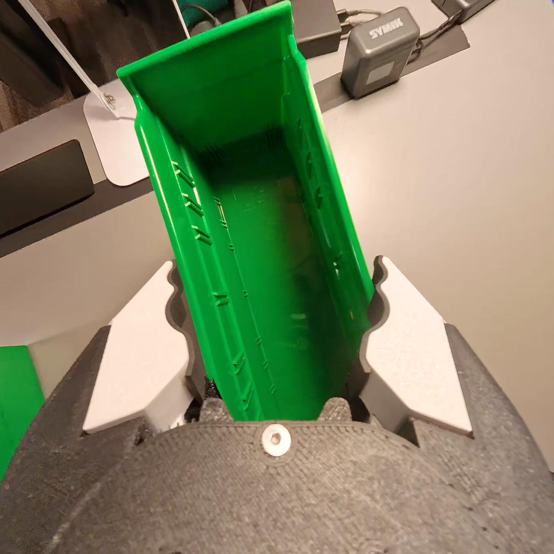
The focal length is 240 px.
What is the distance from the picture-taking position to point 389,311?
9.0 cm

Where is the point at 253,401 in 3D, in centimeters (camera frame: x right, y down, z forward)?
(-1.6, 8.4, 16.0)

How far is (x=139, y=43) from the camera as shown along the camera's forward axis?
1375 mm

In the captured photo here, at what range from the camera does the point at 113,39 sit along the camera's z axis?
1.396 meters

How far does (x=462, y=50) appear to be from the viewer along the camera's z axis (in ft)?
1.102

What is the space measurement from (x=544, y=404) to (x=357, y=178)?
1.130 feet

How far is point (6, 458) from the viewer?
0.252 meters

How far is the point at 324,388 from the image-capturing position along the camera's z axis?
0.208 meters

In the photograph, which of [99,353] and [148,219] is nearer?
[99,353]

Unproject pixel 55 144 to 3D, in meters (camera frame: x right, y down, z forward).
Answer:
(-0.336, -0.201, 0.363)

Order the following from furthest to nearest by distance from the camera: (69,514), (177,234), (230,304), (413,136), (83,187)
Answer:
1. (83,187)
2. (413,136)
3. (230,304)
4. (177,234)
5. (69,514)

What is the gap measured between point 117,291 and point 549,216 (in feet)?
1.855

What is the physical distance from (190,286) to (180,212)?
0.047 meters

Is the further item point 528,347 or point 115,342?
point 528,347

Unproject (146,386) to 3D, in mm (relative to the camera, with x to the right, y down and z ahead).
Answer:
(-35, 30, 64)

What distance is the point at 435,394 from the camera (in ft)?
0.205

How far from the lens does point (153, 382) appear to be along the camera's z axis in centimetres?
6.5

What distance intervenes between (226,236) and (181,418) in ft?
0.533

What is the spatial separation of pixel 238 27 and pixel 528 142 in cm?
39.2

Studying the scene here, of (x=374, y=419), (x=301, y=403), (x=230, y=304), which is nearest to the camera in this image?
(x=374, y=419)

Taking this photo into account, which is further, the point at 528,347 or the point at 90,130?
the point at 90,130

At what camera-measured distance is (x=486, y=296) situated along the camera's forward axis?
0.961 feet

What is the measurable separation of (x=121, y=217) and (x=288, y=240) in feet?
0.882
